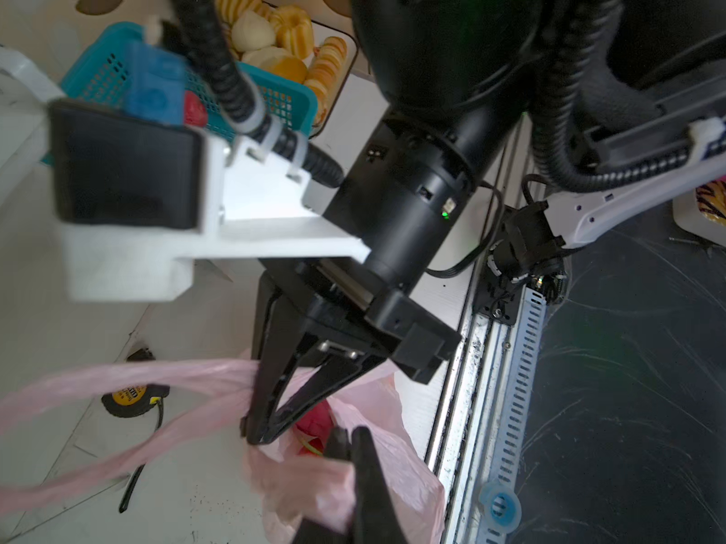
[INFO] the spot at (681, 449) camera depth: 48.5 centimetres
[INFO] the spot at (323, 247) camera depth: 10.4 centimetres
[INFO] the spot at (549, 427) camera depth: 47.0 centimetres
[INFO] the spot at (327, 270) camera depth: 12.3 centimetres
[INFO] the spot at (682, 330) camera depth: 54.1 centimetres
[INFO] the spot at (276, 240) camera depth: 9.5 centimetres
